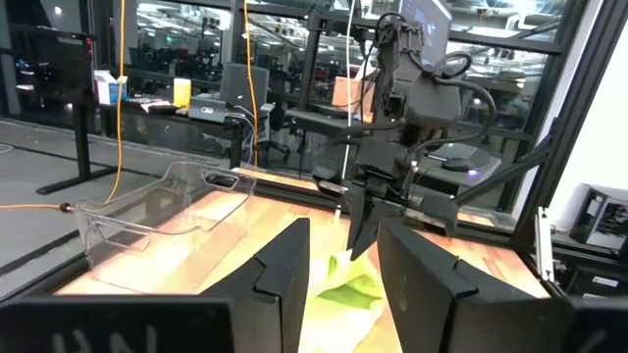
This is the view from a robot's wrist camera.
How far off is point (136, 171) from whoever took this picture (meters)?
3.311 meters

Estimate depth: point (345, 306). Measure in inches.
17.8 inches

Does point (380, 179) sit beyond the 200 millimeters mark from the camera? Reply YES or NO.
YES

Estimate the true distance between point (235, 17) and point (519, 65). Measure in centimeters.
302.5 centimeters

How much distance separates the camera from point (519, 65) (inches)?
129.1 inches

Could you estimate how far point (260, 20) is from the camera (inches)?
136.9 inches

